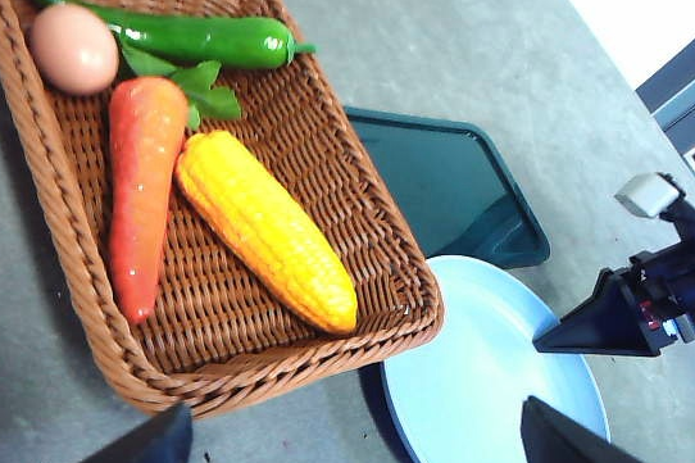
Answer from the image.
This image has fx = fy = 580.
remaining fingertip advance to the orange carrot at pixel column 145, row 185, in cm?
about 18.7 centimeters
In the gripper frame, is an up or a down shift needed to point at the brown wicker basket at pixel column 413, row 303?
down
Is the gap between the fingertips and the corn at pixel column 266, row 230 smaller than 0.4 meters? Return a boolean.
true
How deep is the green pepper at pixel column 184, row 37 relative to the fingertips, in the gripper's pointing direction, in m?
about 0.289 meters
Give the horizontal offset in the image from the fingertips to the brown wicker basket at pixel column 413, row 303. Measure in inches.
right by 1.2 inches
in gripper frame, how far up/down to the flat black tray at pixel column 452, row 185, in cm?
down by 3.8 centimeters
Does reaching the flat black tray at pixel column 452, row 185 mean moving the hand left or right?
right
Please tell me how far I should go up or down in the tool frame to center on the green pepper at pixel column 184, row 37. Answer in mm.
up by 82 millimeters
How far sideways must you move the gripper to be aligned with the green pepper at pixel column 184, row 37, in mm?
left by 110 millimeters
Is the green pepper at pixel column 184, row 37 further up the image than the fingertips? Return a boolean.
true
